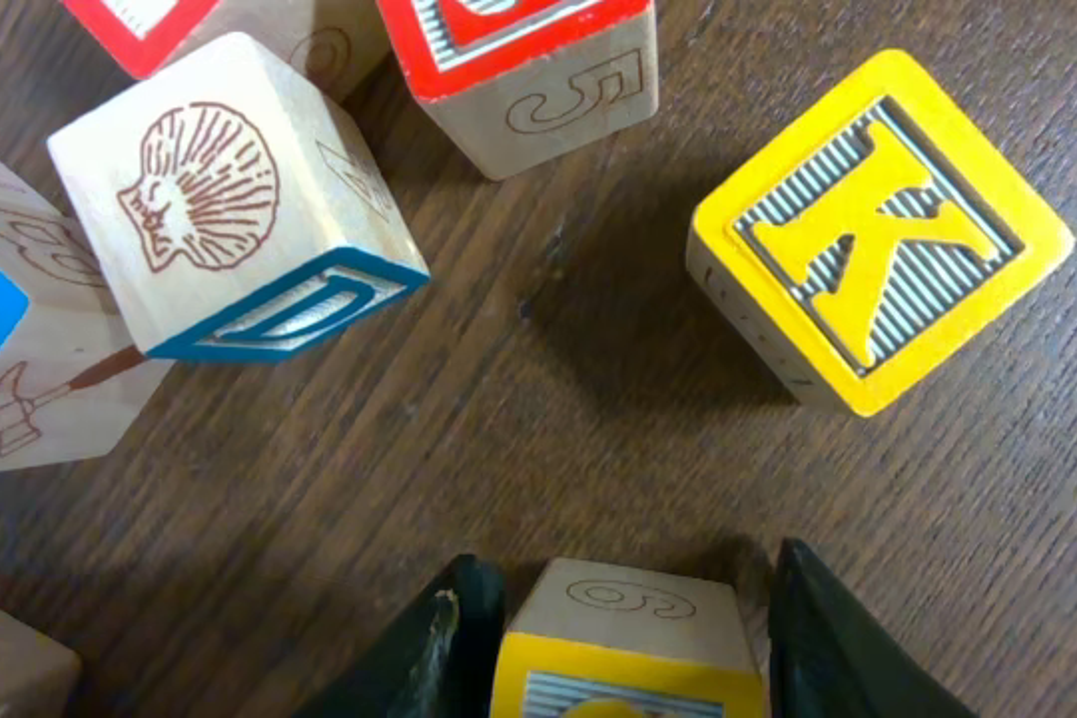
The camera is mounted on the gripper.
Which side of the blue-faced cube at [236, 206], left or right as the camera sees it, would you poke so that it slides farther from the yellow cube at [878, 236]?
right
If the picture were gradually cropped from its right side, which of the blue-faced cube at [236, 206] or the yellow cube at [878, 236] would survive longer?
the blue-faced cube
